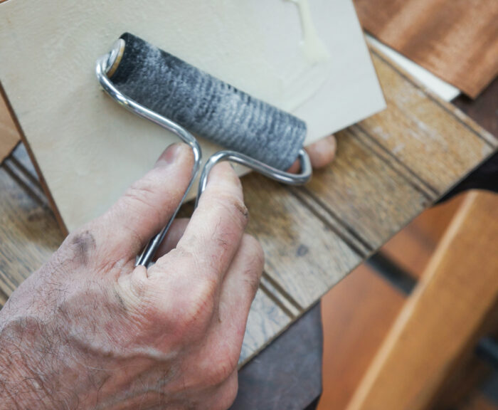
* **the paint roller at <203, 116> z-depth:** 34.5 centimetres.
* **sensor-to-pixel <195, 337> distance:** 30.0 centimetres.
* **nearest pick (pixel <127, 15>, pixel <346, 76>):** Pixel <127, 15>.
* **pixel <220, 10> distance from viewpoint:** 36.2 centimetres.
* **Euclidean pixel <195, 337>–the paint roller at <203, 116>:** 10.7 centimetres.
